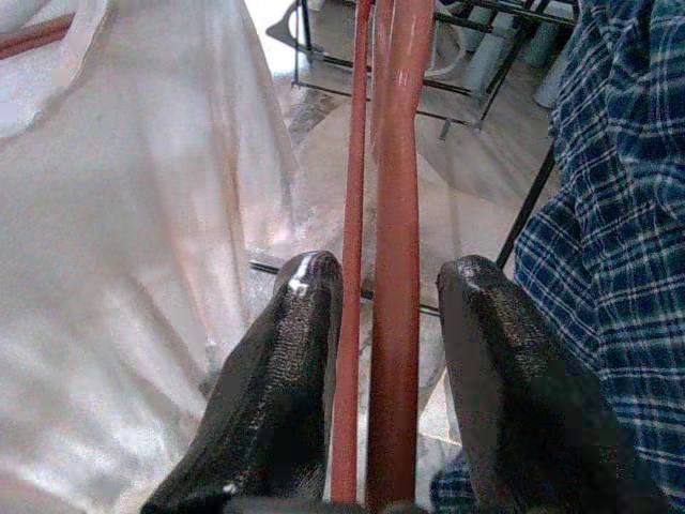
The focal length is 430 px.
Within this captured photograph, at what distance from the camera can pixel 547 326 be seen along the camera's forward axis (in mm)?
71

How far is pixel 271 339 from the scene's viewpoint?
6.6cm

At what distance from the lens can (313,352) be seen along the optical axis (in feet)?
0.22

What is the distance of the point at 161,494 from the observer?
5.8 cm

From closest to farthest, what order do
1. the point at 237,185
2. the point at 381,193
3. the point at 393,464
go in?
the point at 393,464 < the point at 381,193 < the point at 237,185

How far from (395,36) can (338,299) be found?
89mm

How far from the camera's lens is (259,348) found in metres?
0.07

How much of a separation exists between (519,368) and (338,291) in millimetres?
38

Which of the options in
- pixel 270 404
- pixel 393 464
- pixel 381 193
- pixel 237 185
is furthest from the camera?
pixel 237 185

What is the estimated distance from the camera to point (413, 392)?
90 mm

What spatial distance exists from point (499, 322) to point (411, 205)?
0.04 metres

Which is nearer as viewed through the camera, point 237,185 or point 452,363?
point 452,363

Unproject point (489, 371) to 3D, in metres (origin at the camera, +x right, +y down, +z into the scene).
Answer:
(0.023, 0.018, 0.068)

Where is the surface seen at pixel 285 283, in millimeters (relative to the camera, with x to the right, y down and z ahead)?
(-11, 6, 82)

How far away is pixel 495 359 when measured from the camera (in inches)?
2.63

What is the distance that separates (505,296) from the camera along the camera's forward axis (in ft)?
0.25

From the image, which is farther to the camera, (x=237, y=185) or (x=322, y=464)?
(x=237, y=185)

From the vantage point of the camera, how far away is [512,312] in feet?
0.24

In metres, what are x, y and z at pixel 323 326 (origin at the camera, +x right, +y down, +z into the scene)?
(-0.003, 0.012, 0.073)

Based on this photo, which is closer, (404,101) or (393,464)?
(393,464)

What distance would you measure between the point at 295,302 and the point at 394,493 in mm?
39

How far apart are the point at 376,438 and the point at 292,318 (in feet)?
0.11
